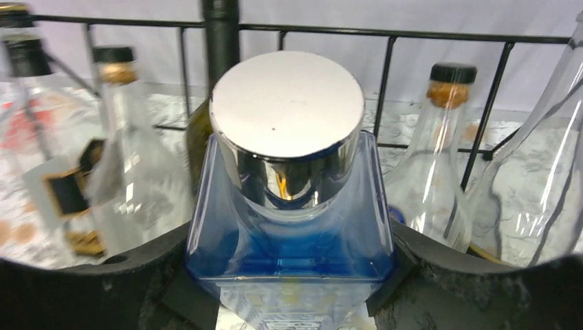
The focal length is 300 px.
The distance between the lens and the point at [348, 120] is 6.9cm.
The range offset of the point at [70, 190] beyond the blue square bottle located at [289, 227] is 19.0cm.
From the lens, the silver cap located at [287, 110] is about 7.0cm away.
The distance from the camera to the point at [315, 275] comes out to 8.0cm.
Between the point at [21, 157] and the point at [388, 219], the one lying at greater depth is the point at [21, 157].
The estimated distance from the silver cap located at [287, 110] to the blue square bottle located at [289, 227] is 3.5cm.
